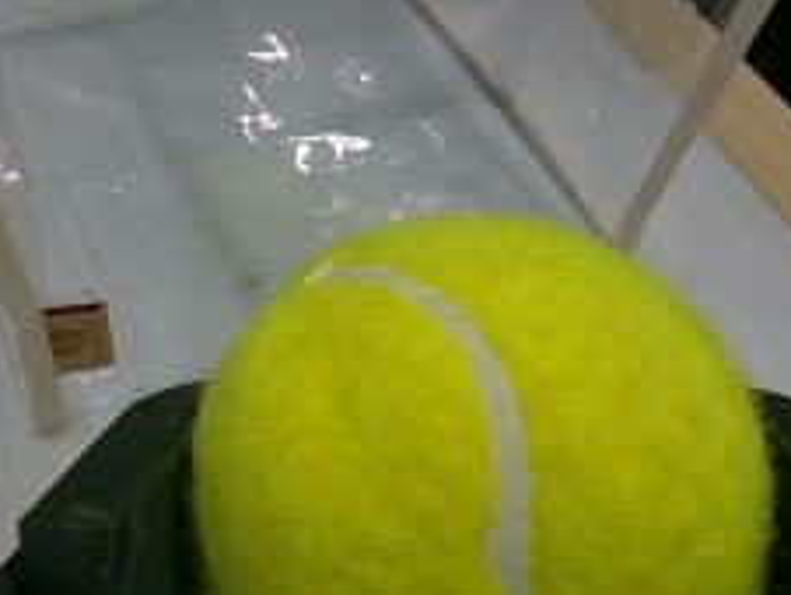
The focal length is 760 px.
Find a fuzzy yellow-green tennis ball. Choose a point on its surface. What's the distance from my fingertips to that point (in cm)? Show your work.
Where the fingertips would meet: at (461, 432), depth ≈ 11.2 cm
Fuzzy yellow-green tennis ball: at (488, 484), depth ≈ 6.5 cm
Ahead = object depth − fingertip depth = 6.5 − 11.2 = -4.7 cm
Right of the fingertips ≈ -0.1 cm
Down from the fingertips ≈ 0.2 cm
Straight-line distance = √(ahead² + right² + down²) = √((-4.7)² + (-0.1)² + 0.2²) = 4.7 cm
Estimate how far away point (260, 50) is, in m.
0.367
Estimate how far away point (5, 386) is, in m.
0.260
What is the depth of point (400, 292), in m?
0.072
